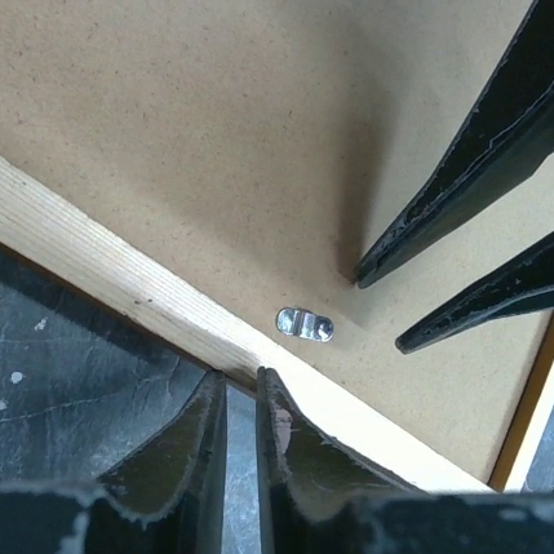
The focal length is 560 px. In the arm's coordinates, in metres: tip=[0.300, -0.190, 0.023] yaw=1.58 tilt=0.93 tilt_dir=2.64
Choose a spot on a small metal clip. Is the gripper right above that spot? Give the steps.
Small metal clip: at (300, 323)
Where the gripper would land: (207, 369)
Gap right in the picture ≈ 0.025 m
Gap up in the picture ≈ 0.013 m
Picture right, in the arm's axes = (cos(yaw), sin(yaw)) = (cos(1.58), sin(1.58)) = (-0.009, 1.000)
Picture up, in the arm's axes = (-sin(yaw), cos(yaw)) = (-1.000, -0.009)
Move = gap right × picture right + gap up × picture up = 0.025 × (-0.009, 1.000) + 0.013 × (-1.000, -0.009) = (-0.013, 0.025) m
Target = tip + move = (0.300, -0.190) + (-0.013, 0.025) = (0.287, -0.165) m
Length of the move = √((-0.013)² + 0.025²) = 0.028 m
Lined up (within 0.02 m)? 0.028 ≥ 0.02, so no
